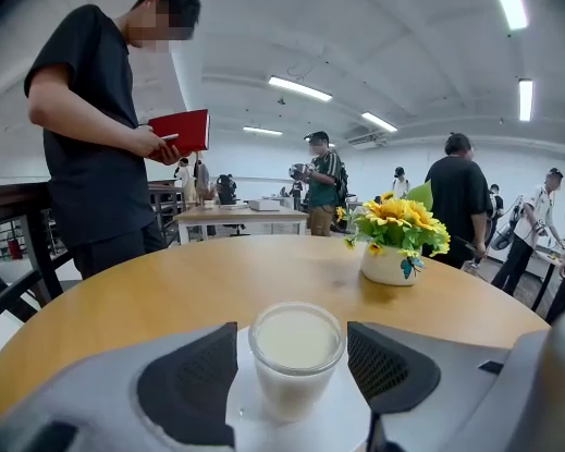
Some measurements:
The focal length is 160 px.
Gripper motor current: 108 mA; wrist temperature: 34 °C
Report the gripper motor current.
The gripper motor current is 108 mA.
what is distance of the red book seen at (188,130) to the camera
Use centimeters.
Around 55 cm.
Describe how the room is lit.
The room is lit by bright, elongated white lights on the ceiling.
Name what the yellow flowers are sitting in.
a white pot
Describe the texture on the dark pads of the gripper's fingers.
ridged or grid-like
